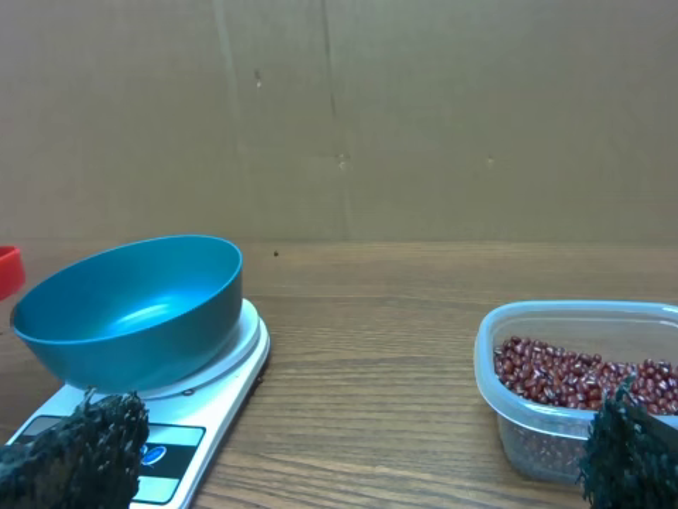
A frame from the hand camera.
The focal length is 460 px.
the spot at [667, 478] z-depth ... 7 cm.
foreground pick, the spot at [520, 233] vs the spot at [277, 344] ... The spot at [277, 344].
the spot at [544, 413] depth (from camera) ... 24 cm.
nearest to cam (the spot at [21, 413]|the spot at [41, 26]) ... The spot at [21, 413].
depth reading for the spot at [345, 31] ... 54 cm.
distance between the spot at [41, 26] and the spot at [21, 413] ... 52 cm.
